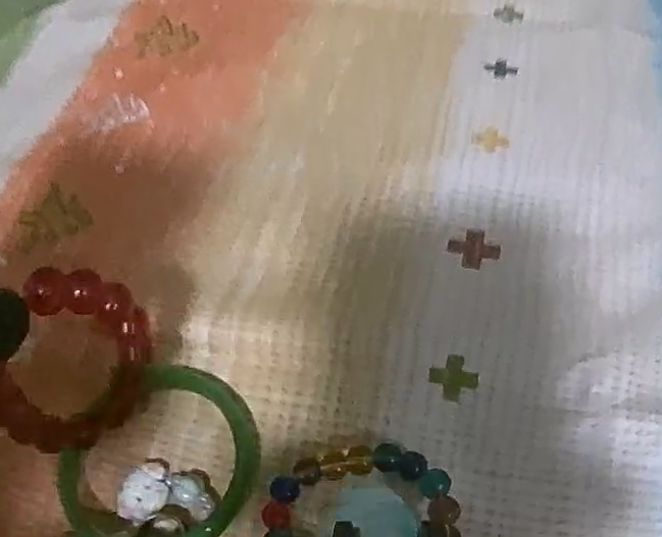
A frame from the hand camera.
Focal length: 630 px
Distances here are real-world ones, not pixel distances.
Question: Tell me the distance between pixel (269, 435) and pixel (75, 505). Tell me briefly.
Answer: They're about 7.6 centimeters apart.

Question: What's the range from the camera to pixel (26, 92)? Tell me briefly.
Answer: I'd estimate 34.2 centimeters.

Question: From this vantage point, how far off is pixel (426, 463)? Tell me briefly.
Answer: 19.0 centimeters, roughly.

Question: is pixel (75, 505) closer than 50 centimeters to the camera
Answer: yes

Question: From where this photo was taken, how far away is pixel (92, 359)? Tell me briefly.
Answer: Around 23.1 centimeters.

